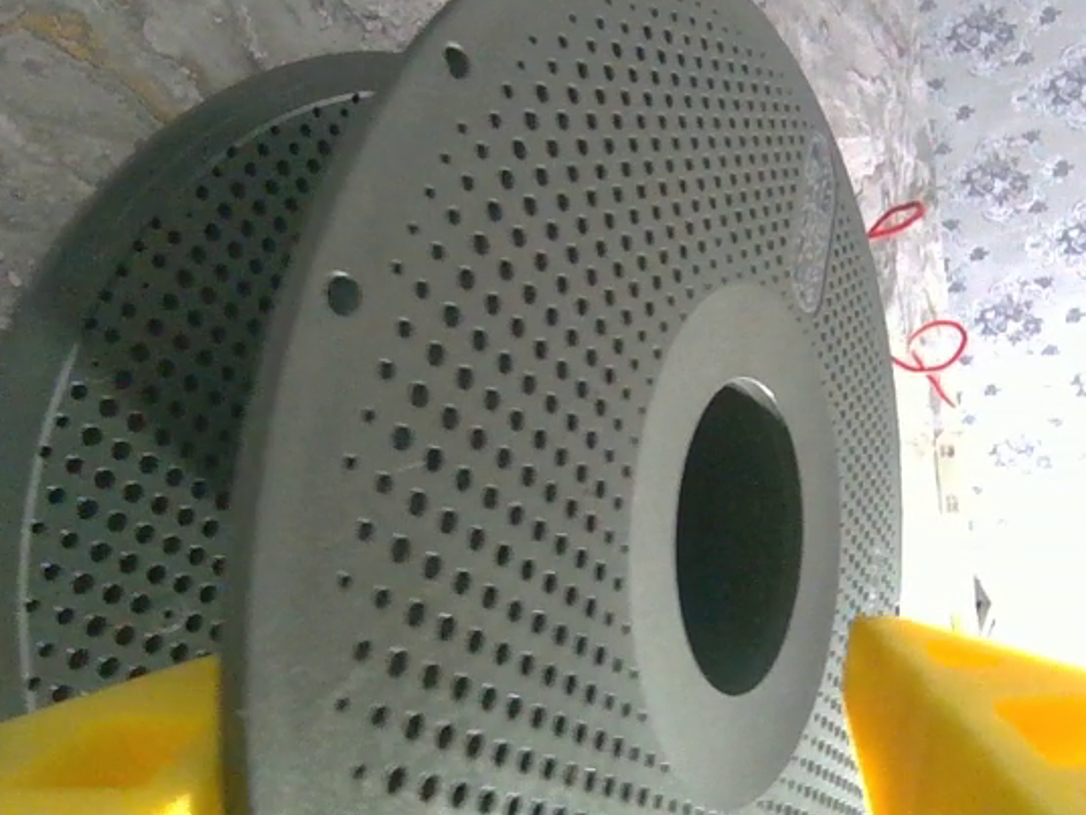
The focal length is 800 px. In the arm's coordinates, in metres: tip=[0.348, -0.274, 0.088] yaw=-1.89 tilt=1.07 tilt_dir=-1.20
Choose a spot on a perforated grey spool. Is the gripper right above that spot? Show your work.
Perforated grey spool: pixel (531, 284)
Where the gripper would land: (572, 662)
Gap right in the image ≈ -0.010 m
Gap up in the image ≈ 0.044 m
Image right, in the arm's axes = (cos(yaw), sin(yaw)) = (cos(-1.89), sin(-1.89)) = (-0.314, -0.949)
Image up, in the arm's axes = (-sin(yaw), cos(yaw)) = (0.949, -0.314)
Move = gap right * image right + gap up * image up = -0.010 * (-0.314, -0.949) + 0.044 * (0.949, -0.314) = (0.045, -0.004) m
New position = tip + move = (0.348, -0.274) + (0.045, -0.004) = (0.393, -0.278) m
Distance to move = sqrt(0.045^2 + (-0.004)^2) = 0.045 m
Lined up (within 0.02 m)? 0.045 >= 0.02, so no
